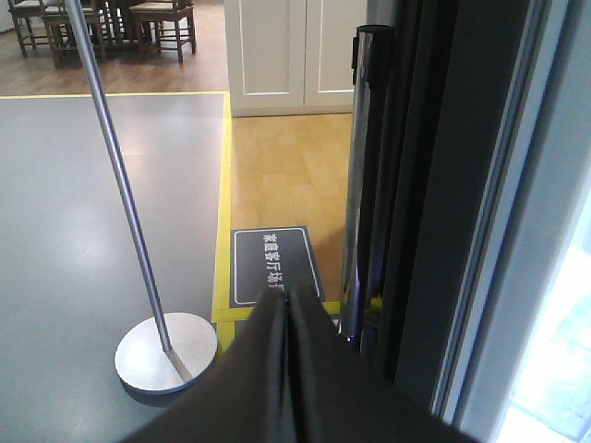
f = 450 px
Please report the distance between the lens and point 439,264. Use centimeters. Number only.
31.7
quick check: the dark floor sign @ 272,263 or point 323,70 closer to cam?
dark floor sign @ 272,263
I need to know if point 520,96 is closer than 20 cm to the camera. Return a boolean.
false
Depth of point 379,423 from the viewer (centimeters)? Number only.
6.1
